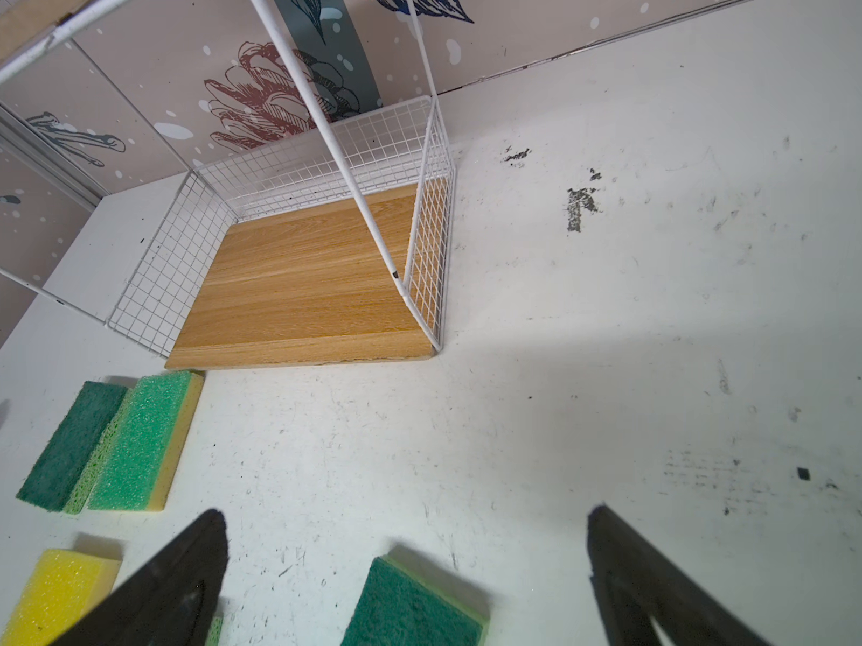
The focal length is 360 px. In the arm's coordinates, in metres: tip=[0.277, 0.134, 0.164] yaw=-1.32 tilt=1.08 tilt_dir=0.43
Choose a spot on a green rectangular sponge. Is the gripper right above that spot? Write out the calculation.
Green rectangular sponge: pixel (47, 490)
Spot straight below the gripper: (488, 552)
Error right in the image ≈ -0.406 m
Error up in the image ≈ 0.055 m
Image right, in the arm's axes = (cos(yaw), sin(yaw)) = (cos(-1.32), sin(-1.32)) = (0.248, -0.969)
Image up, in the arm's axes = (-sin(yaw), cos(yaw)) = (0.969, 0.248)
Move = error right × image right + error up × image up = -0.406 × (0.248, -0.969) + 0.055 × (0.969, 0.248) = (-0.047, 0.407) m
Goal = tip + move = (0.277, 0.134) + (-0.047, 0.407) = (0.230, 0.541) m
Length of the move = √((-0.047)² + 0.407²) = 0.410 m
Lined up (within 0.02 m)? 0.410 ≥ 0.02, so no
